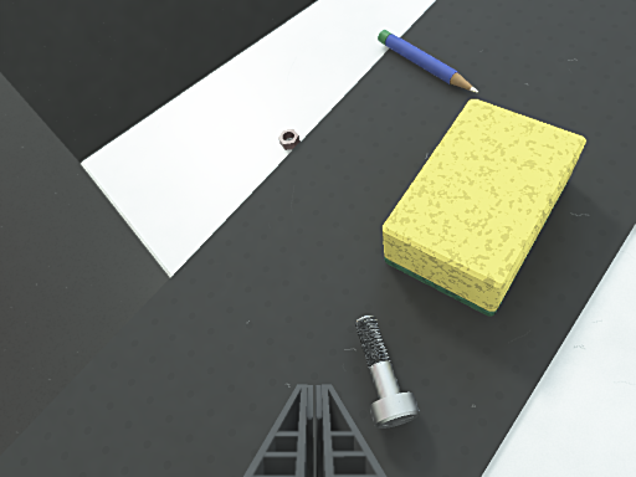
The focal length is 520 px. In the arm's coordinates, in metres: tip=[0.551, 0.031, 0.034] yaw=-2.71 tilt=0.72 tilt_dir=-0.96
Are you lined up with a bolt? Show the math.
Bolt: at (384, 379)
Spot straight below the gripper: (352, 463)
Error right in the picture ≈ 0.019 m
Error up in the picture ≈ 0.035 m
Picture right, in the arm's axes = (cos(yaw), sin(yaw)) = (cos(-2.71), sin(-2.71)) = (-0.908, -0.418)
Picture up, in the arm's axes = (-sin(yaw), cos(yaw)) = (0.418, -0.908)
Move = error right × picture right + error up × picture up = 0.019 × (-0.908, -0.418) + 0.035 × (0.418, -0.908) = (-0.003, -0.040) m
New position = tip + move = (0.551, 0.031) + (-0.003, -0.040) = (0.548, -0.009) m
Distance to move = √((-0.003)² + (-0.040)²) = 0.040 m
Lined up (within 0.02 m)? 0.040 ≥ 0.02, so no
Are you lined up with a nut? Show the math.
Nut: at (287, 136)
Spot straight below the gripper: (352, 463)
Error right in the picture ≈ -0.036 m
Error up in the picture ≈ 0.213 m
Picture right, in the arm's axes = (cos(yaw), sin(yaw)) = (cos(-2.71), sin(-2.71)) = (-0.908, -0.418)
Picture up, in the arm's axes = (-sin(yaw), cos(yaw)) = (0.418, -0.908)
Move = error right × picture right + error up × picture up = -0.036 × (-0.908, -0.418) + 0.213 × (0.418, -0.908) = (0.122, -0.178) m
New position = tip + move = (0.551, 0.031) + (0.122, -0.178) = (0.673, -0.147) m
Distance to move = √(0.122² + (-0.178)²) = 0.216 m
Lined up (within 0.02 m)? 0.216 ≥ 0.02, so no
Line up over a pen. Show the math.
Pen: at (424, 60)
Spot straight below the gripper: (352, 463)
Error right in the picture ≈ 0.062 m
Error up in the picture ≈ 0.262 m
Picture right, in the arm's axes = (cos(yaw), sin(yaw)) = (cos(-2.71), sin(-2.71)) = (-0.908, -0.418)
Picture up, in the arm's axes = (-sin(yaw), cos(yaw)) = (0.418, -0.908)
Move = error right × picture right + error up × picture up = 0.062 × (-0.908, -0.418) + 0.262 × (0.418, -0.908) = (0.053, -0.264) m
New position = tip + move = (0.551, 0.031) + (0.053, -0.264) = (0.604, -0.233) m
Distance to move = √(0.053² + (-0.264)²) = 0.269 m
Lined up to begin with (within 0.02 m)? 0.269 ≥ 0.02, so no
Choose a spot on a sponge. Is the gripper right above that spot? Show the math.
Sponge: at (480, 204)
Spot straight below the gripper: (352, 463)
Error right in the picture ≈ 0.075 m
Error up in the picture ≈ 0.117 m
Picture right, in the arm's axes = (cos(yaw), sin(yaw)) = (cos(-2.71), sin(-2.71)) = (-0.908, -0.418)
Picture up, in the arm's axes = (-sin(yaw), cos(yaw)) = (0.418, -0.908)
Move = error right × picture right + error up × picture up = 0.075 × (-0.908, -0.418) + 0.117 × (0.418, -0.908) = (-0.019, -0.138) m
New position = tip + move = (0.551, 0.031) + (-0.019, -0.138) = (0.532, -0.107) m
Distance to move = √((-0.019)² + (-0.138)²) = 0.139 m
Lined up (within 0.02 m)? 0.139 ≥ 0.02, so no
